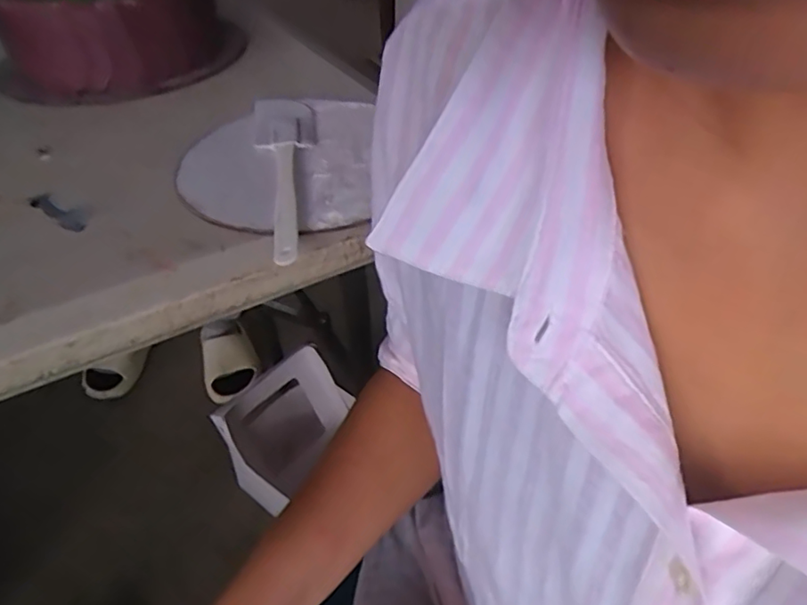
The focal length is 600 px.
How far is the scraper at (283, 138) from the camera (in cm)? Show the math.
Opposite edges: (284, 99), (284, 266)
Physical span ≈ 11.9 cm
Span in the image = 266 − 99 = 167 px
Depth = focal length × physical span / span in the image = 600 × 11.9 / 167 = 42.8 cm
